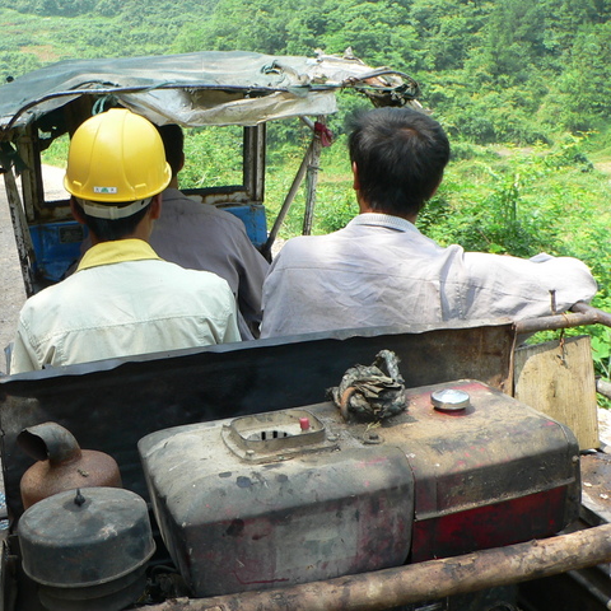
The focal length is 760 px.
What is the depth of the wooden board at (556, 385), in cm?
232.4
